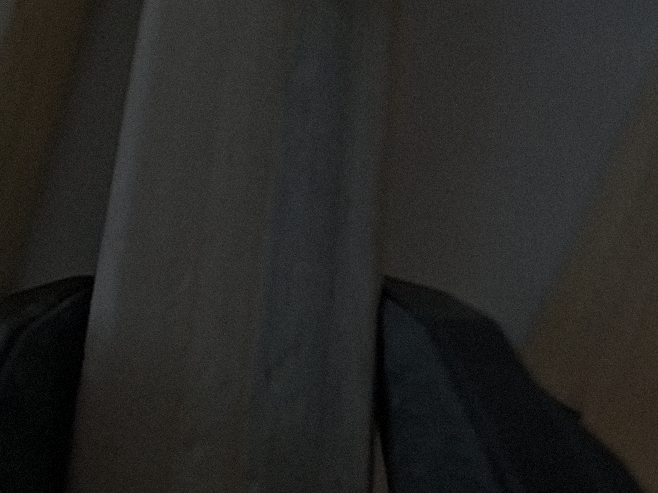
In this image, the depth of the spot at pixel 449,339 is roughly 7.3 centimetres.
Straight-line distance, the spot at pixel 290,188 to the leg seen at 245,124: 1.1 centimetres.
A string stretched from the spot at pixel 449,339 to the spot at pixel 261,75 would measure 4.4 centimetres.
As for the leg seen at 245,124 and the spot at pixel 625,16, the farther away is the spot at pixel 625,16.
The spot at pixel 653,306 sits 9.8 centimetres from the camera.
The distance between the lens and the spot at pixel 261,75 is 8.5 centimetres.
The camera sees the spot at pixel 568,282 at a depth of 10.1 centimetres.
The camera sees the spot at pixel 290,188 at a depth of 8.2 centimetres.
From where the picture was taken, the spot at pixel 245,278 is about 7.8 centimetres away.
